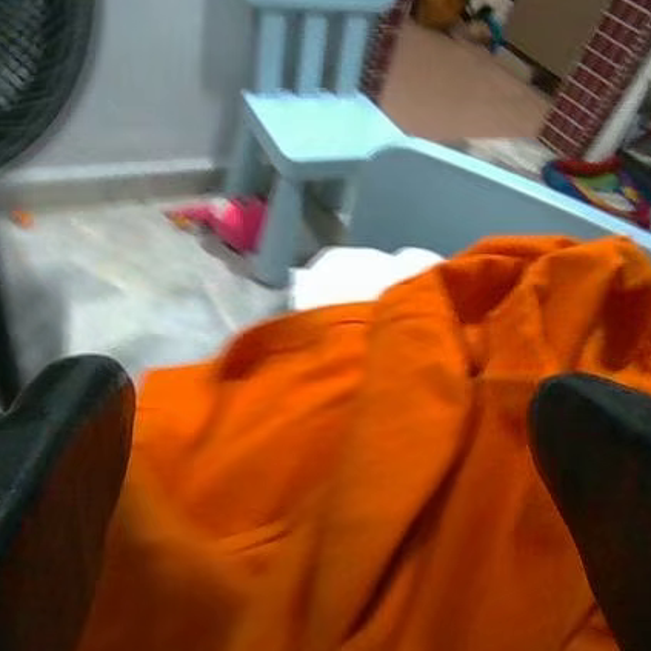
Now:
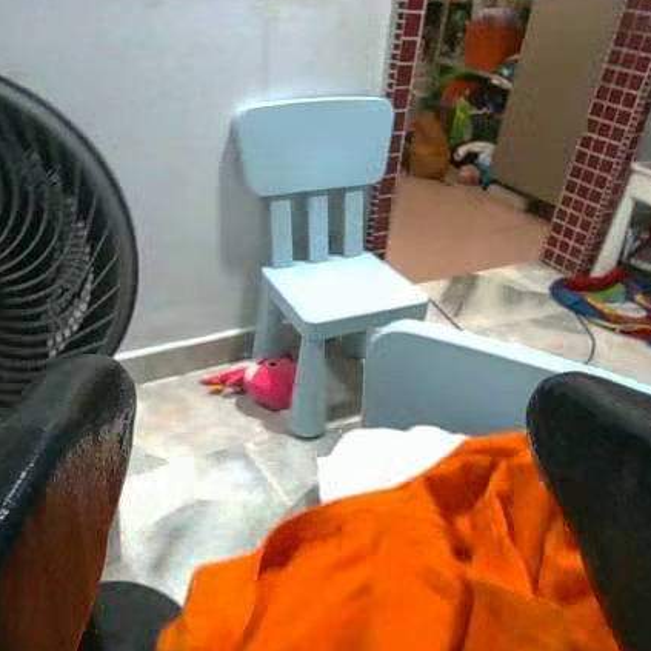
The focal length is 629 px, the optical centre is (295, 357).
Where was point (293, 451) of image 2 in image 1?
[255, 297]
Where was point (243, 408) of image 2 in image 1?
[208, 247]
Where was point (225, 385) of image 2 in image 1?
[191, 220]
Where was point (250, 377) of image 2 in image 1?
[218, 215]
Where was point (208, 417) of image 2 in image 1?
[170, 252]
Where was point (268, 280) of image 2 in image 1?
[249, 107]
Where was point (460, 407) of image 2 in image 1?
[454, 243]
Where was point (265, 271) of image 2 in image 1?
[246, 96]
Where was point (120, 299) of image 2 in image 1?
[75, 47]
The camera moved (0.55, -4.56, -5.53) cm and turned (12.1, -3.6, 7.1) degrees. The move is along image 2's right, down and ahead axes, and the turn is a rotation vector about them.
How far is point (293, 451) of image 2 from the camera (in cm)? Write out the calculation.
Same point in image 1: (255, 297)
Lens distortion: small
Corrected for the turn = (255, 297) rotated by (-12.1, 3.6, -7.1) degrees = (296, 433)
Shift in y = 433 - 451 = -18 px
Pixels from centre = 433 - 357 = 76 px
Depth = (focal length · move down - pixels from centre · move ahead) / shift = (629 · (-4.56) - 76 · (-5.53)) / (-18) = (-2868.24 - (-420.28)) / (-18) = -2447.96 / (-18) = 136.0 cm
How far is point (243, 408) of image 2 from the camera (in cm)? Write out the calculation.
Same point in image 1: (208, 247)
Lens distortion: small
Corrected for the turn = (208, 247) rotated by (-12.1, 3.6, -7.1) degrees = (244, 390)
Shift in y = 390 - 408 = -18 px
Pixels from centre = 390 - 357 = 33 px
Depth = (focal length · move down - pixels from centre · move ahead) / shift = (629 · (-4.56) - 33 · (-5.53)) / (-18) = (-2868.24 - (-182.49)) / (-18) = -2685.75 / (-18) = 149.2 cm
